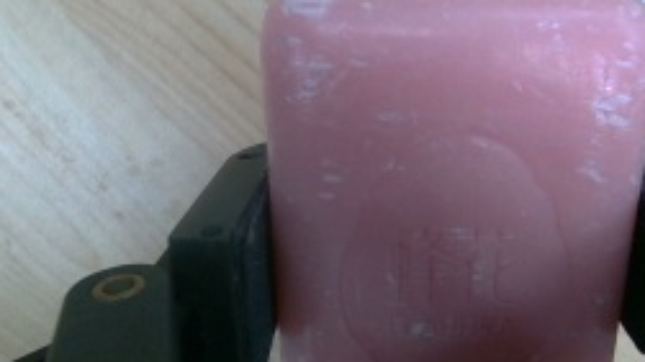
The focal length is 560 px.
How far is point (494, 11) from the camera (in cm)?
7.0
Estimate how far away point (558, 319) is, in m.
0.081
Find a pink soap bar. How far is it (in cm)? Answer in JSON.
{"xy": [458, 96], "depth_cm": 7.2}
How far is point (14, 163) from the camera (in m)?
0.151
